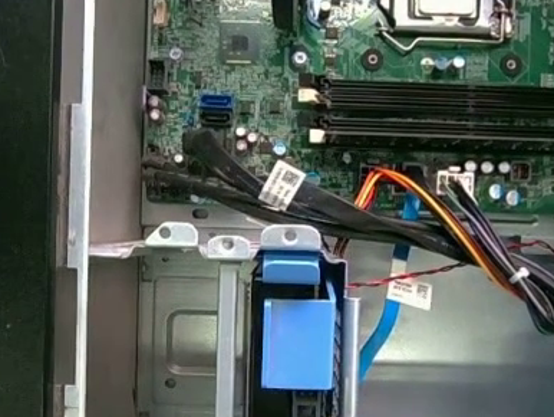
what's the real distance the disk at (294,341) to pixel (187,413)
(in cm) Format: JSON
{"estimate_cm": 18}

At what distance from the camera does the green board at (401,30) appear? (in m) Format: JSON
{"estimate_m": 0.30}

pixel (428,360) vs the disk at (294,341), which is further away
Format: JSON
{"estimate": "pixel (428,360)"}

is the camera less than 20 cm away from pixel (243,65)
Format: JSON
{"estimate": false}

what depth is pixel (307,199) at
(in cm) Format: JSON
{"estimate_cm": 24}

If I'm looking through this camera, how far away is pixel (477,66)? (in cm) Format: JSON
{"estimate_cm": 31}

